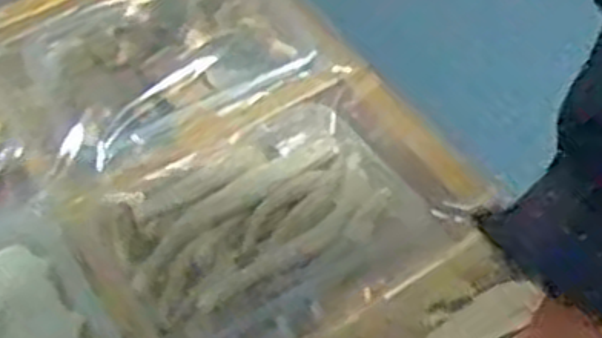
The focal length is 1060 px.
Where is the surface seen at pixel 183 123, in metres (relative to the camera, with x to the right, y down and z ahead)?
(-0.067, -0.026, 0.602)

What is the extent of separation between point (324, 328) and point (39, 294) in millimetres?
144

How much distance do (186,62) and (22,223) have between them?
5.48 inches

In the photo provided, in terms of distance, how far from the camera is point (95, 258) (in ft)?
1.78

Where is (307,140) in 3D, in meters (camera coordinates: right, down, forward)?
(0.004, -0.016, 0.588)

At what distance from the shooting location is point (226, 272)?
538 mm

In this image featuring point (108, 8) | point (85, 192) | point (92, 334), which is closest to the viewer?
point (92, 334)

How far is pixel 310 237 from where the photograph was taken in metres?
0.55

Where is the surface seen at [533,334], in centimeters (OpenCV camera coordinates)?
(10.4, 7.4, 49.0)

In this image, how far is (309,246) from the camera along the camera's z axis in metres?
0.55

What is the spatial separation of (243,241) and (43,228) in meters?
0.11

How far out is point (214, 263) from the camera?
0.54 meters

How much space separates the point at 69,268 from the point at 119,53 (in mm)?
153

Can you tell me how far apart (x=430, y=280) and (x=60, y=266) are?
0.18 meters

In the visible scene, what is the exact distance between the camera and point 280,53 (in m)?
0.63

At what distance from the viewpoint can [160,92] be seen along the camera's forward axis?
0.61m

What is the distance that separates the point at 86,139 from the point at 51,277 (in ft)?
0.31

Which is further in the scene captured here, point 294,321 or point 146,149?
point 146,149

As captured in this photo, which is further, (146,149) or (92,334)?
(146,149)

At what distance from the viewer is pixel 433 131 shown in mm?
579

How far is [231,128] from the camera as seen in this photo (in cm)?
60.1

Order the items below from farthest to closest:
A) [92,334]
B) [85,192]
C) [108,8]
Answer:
[108,8]
[85,192]
[92,334]
